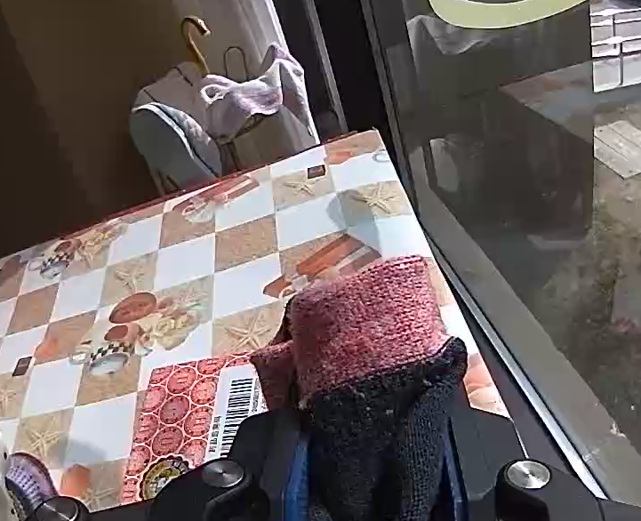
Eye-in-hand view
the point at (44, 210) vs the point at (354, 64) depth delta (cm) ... 30.6
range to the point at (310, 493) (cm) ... 9.3
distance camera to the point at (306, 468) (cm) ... 9.2
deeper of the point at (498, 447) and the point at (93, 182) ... point at (93, 182)
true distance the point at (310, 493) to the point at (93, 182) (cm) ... 119.7
